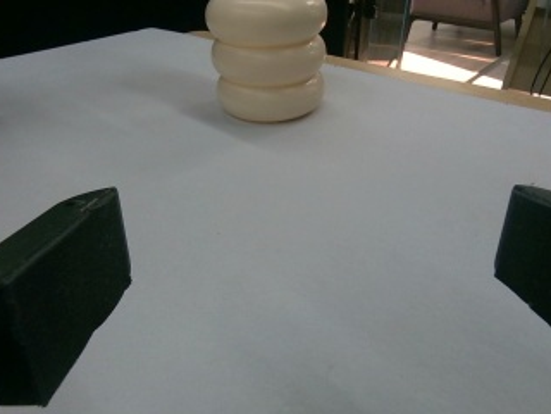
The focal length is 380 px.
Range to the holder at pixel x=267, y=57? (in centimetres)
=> 30.4 cm
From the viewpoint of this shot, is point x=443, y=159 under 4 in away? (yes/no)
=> No
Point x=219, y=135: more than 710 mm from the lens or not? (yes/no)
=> No
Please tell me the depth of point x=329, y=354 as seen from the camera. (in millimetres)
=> 155 mm
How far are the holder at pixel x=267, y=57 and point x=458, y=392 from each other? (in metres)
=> 0.264 m
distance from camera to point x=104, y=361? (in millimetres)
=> 158 mm
